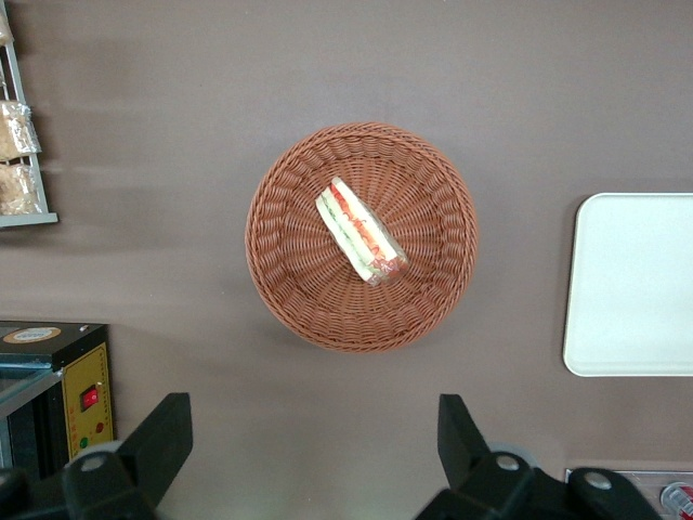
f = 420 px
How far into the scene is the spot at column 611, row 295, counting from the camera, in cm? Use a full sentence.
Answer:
In camera coordinates, the spot at column 611, row 295 has a depth of 59.5 centimetres.
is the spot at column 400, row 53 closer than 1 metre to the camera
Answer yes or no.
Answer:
yes
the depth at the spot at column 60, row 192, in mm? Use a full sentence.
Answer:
The camera is separated from the spot at column 60, row 192 by 573 millimetres.
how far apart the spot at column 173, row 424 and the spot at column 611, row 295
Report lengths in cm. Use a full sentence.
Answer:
The estimated distance from the spot at column 611, row 295 to the spot at column 173, row 424 is 63.0 centimetres.
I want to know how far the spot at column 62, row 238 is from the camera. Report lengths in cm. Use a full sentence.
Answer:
Seen from the camera, the spot at column 62, row 238 lies at a depth of 58.4 centimetres.
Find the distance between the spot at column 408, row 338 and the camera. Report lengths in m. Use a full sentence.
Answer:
The distance between the lens and the spot at column 408, row 338 is 0.553 metres.
